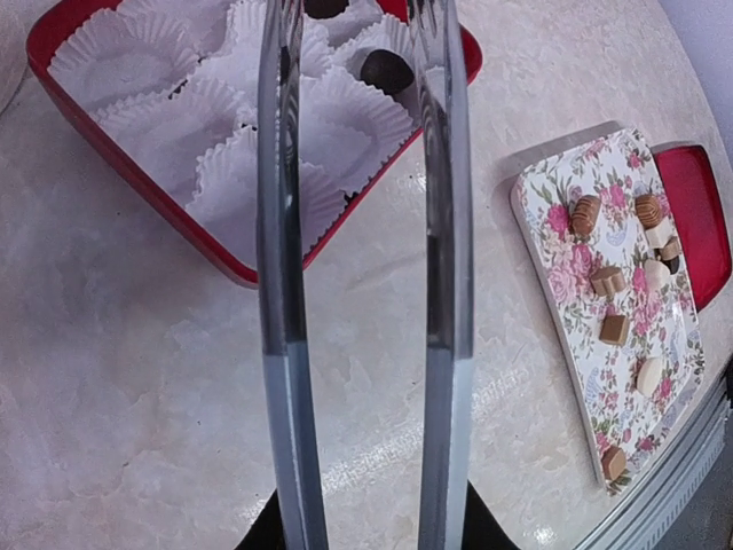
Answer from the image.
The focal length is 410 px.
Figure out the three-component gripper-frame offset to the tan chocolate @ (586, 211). 16.4 cm right / 1.2 cm up / 20.1 cm forward.
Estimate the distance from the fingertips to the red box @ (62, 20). 24.1 cm.
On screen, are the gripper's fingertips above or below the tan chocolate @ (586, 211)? Below.
